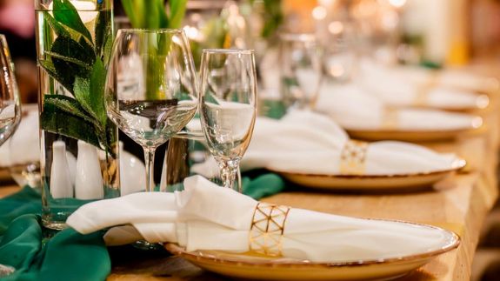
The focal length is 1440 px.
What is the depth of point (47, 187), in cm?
150.0
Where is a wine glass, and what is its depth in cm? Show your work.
Pixel: (150, 87)
Edges: (149, 190), (152, 30)
Apparent size = √((152 - 149)² + (190 - 30)²) = 160 px
Real size ≈ 15.8 cm
Depth = focal length · real size / apparent size = 1440 · 15.8 / 160 = 142.2 cm
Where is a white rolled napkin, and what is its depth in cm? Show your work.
Pixel: (236, 217)
Edges: (77, 210), (440, 244)
Apparent size = √((440 - 77)² + (244 - 210)²) = 365 px
Real size ≈ 34.2 cm
Depth = focal length · real size / apparent size = 1440 · 34.2 / 365 = 134.9 cm
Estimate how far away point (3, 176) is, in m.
1.792
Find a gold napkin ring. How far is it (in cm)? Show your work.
Pixel: (268, 229)
Edges: (263, 253), (272, 204)
Apparent size = √((272 - 263)² + (253 - 204)²) = 50 px
Real size ≈ 4.6 cm
Depth = focal length · real size / apparent size = 1440 · 4.6 / 50 = 132.5 cm
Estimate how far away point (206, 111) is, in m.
1.435
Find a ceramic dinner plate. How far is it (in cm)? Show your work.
Pixel: (372, 179)
Edges: (273, 170), (464, 165)
Apparent size = √((464 - 273)² + (170 - 165)²) = 191 px
Real size ≈ 23.3 cm
Depth = focal length · real size / apparent size = 1440 · 23.3 / 191 = 175.7 cm
